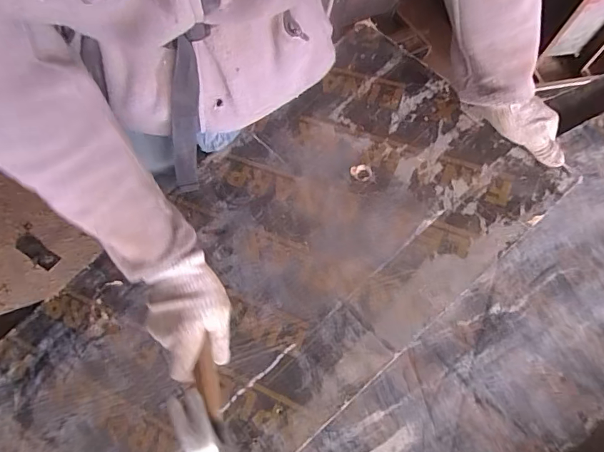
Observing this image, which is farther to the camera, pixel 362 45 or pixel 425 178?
pixel 362 45

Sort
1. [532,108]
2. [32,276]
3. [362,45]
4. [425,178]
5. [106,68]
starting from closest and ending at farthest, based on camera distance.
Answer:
[106,68]
[532,108]
[425,178]
[362,45]
[32,276]

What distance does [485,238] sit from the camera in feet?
1.862

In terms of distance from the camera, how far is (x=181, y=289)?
442 mm

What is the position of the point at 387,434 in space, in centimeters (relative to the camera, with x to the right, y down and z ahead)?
(11.7, 29.0, 59.7)

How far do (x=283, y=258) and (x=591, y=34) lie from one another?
1.931 metres

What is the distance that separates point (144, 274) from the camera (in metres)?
0.451

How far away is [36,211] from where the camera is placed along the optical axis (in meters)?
1.446

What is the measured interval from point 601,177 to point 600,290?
211 millimetres

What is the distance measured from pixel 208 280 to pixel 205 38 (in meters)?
0.264

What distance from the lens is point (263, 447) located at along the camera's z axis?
1.688ft

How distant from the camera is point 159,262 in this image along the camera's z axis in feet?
1.422

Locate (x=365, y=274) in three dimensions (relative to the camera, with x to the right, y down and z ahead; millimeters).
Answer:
(84, 64, 567)

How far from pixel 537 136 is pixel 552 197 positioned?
8.9 centimetres

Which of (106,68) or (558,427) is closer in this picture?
(106,68)

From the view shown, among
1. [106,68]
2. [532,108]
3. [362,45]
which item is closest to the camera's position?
[106,68]

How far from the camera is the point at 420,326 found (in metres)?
0.539

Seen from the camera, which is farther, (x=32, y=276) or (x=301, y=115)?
(x=32, y=276)

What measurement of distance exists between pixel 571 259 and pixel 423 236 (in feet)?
0.992

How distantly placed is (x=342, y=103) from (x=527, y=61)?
0.816 ft

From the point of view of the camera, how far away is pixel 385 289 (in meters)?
0.557

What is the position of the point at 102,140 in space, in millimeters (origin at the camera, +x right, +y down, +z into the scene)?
(-198, -85, 397)

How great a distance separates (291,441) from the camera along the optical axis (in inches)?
20.19
